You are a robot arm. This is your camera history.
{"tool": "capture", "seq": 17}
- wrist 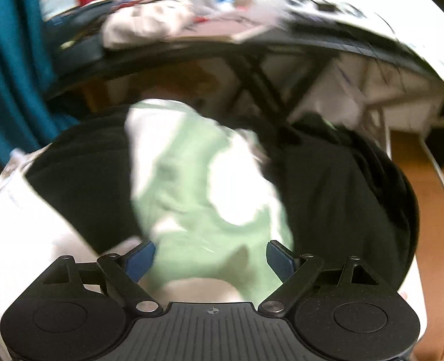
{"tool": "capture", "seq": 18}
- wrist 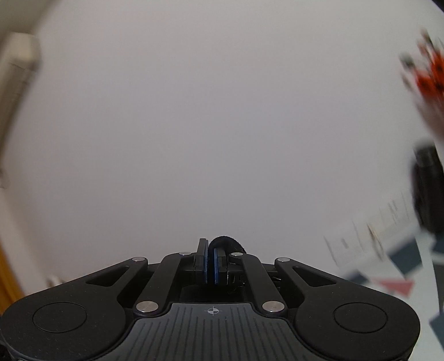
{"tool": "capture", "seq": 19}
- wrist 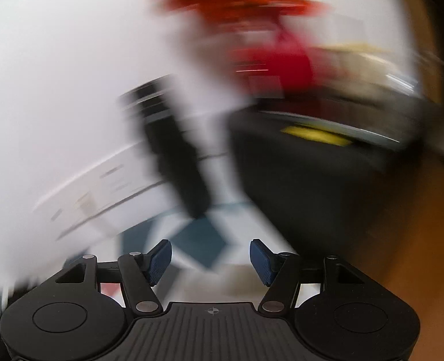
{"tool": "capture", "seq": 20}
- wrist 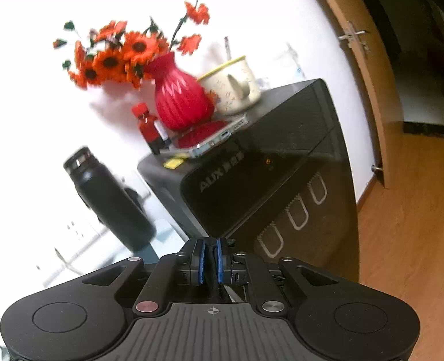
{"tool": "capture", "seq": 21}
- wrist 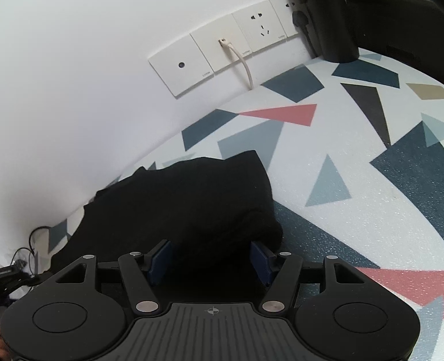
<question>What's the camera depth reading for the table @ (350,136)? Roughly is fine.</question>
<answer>22 centimeters from the camera.</answer>
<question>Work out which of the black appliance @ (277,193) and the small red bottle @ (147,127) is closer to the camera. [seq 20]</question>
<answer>The black appliance sits closer.</answer>
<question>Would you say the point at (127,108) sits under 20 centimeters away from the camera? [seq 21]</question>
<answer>No.</answer>
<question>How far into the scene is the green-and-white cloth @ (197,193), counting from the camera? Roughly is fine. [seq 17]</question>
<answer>Its depth is about 15 centimeters.</answer>
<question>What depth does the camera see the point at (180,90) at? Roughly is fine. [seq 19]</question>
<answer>Close to 39 centimeters.</answer>
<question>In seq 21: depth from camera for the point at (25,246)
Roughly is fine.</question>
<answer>Depth: 40 centimeters.</answer>
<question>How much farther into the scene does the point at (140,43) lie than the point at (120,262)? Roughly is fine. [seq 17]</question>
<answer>The point at (140,43) is farther by 27 centimeters.</answer>
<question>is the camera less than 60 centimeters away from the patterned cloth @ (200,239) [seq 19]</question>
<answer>Yes.</answer>
